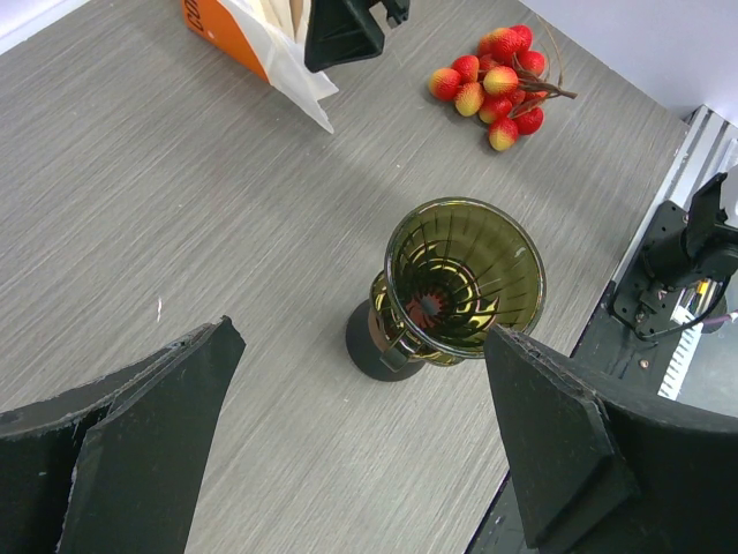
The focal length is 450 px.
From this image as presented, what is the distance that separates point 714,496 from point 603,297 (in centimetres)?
54.2

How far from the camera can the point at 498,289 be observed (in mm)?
316

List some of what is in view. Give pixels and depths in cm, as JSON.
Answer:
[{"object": "dripper", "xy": [464, 277], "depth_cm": 33.6}]

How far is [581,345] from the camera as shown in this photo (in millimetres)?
516

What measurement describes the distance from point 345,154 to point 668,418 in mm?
500

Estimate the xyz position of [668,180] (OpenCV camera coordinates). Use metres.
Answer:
(0.417, -0.138, 0.626)

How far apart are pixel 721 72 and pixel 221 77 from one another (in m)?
0.694

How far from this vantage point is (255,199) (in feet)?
1.623

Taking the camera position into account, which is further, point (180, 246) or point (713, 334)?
point (713, 334)

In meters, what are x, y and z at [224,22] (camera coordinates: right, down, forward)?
(-0.159, -0.280, 0.489)

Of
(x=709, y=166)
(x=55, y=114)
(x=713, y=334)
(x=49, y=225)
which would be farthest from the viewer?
(x=709, y=166)

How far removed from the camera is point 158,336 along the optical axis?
16.90 inches

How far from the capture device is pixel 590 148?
617mm

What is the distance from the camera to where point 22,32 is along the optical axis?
50.5 cm

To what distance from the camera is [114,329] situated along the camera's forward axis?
1.390 feet

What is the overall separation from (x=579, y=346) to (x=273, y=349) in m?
0.342

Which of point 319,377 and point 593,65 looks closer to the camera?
point 319,377

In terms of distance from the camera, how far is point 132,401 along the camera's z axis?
86 mm
